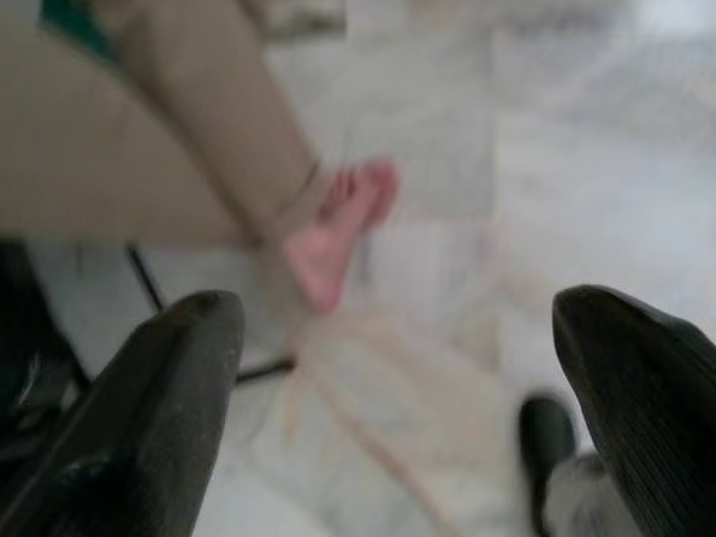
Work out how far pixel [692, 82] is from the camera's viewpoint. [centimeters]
about 65.5 centimeters

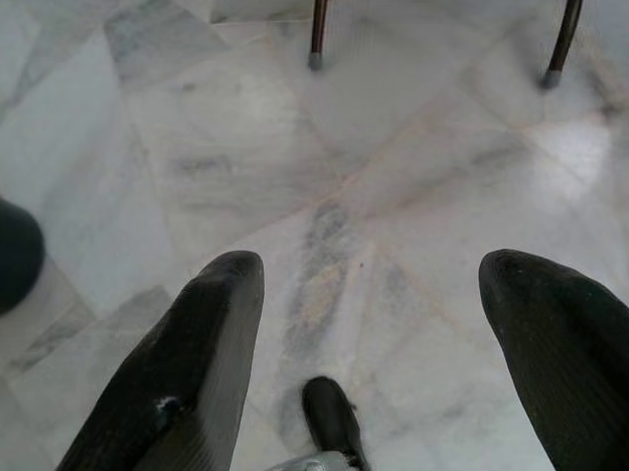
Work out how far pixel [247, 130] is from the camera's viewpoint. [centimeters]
about 79.9 centimeters

